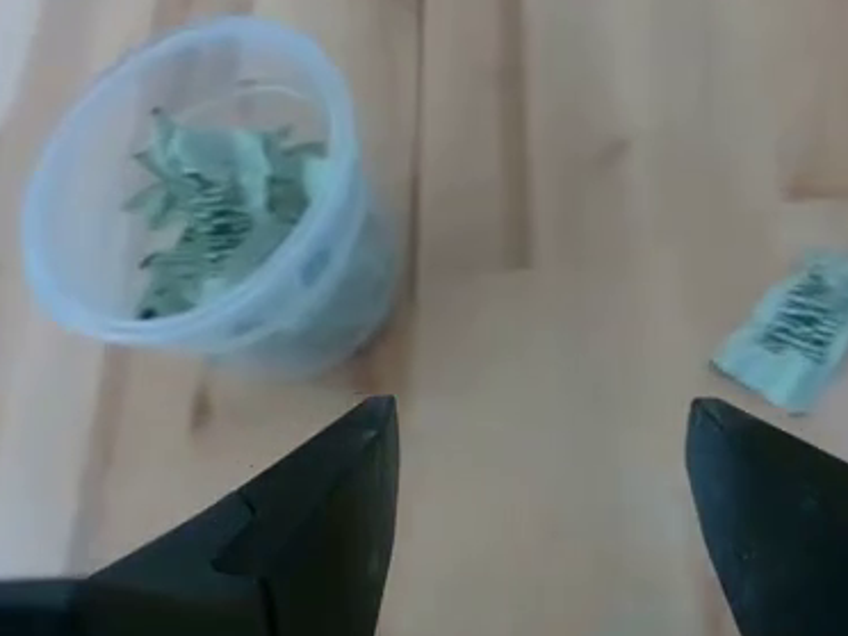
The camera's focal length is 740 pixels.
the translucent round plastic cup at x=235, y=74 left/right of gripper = left
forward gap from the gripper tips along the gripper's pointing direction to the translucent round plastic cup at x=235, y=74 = 146 mm
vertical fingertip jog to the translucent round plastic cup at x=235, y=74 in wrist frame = 43 mm up
